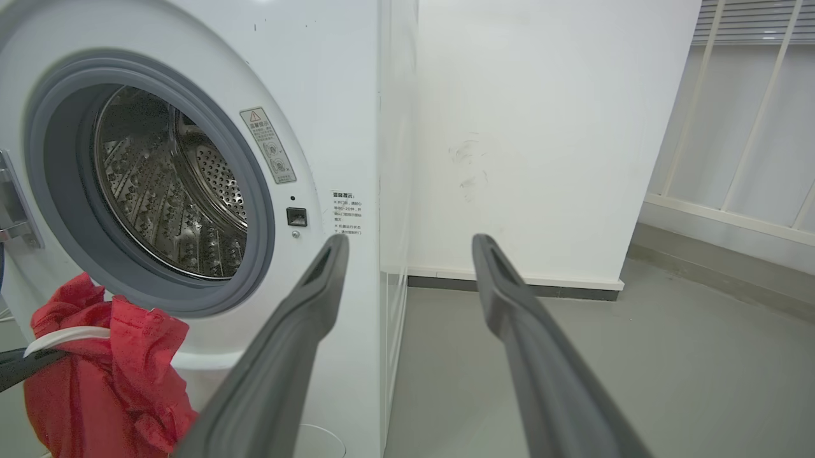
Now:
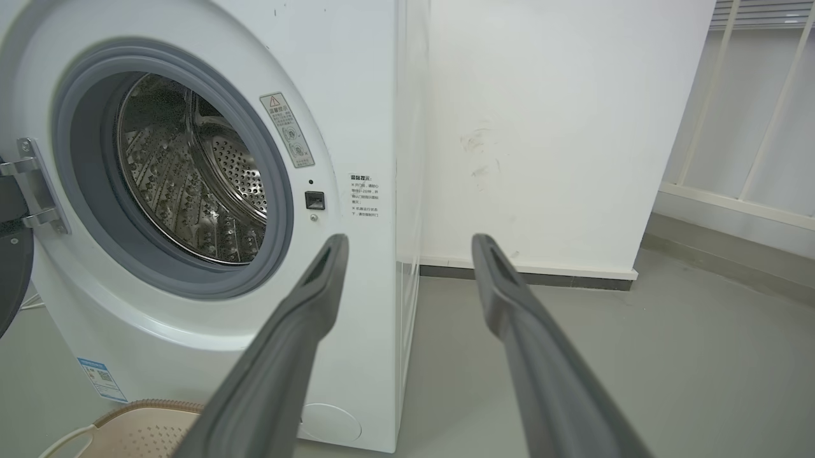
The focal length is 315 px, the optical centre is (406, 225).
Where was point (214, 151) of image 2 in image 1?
[198, 160]
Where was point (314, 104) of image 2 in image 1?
[295, 120]
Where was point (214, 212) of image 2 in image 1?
[196, 223]
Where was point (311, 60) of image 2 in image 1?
[292, 76]
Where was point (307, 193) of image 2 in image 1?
[288, 209]
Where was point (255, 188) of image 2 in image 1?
[239, 198]
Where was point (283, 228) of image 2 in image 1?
[264, 244]
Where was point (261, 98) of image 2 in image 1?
[241, 112]
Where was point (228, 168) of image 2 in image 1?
[212, 178]
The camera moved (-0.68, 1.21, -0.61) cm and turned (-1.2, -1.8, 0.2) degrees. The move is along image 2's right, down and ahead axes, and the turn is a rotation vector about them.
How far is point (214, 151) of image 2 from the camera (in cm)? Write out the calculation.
Same point in image 1: (198, 160)
Lens distortion: small
With the camera's turn undone = (198, 160) rotated by (1.2, 1.8, -0.2) degrees = (211, 155)
Disparity in y = 155 - 151 = 4 px, too small to triangulate
Estimated depth ~ 78.4 cm
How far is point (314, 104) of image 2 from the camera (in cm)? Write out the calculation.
Same point in image 1: (295, 120)
Lens distortion: small
With the camera's turn undone = (295, 120) rotated by (1.2, 1.8, -0.2) degrees = (305, 114)
Disparity in y = 114 - 104 = 10 px
Pixels from centre = 114 - 225 = -111 px
Depth = (focal length * move down - pixels from centre * move ahead) / disparity = (315 * 1.21 - (-111) * (-0.61)) / 10 = (381.15 - 67.71) / 10 = 313.44 / 10 = 31.3 cm
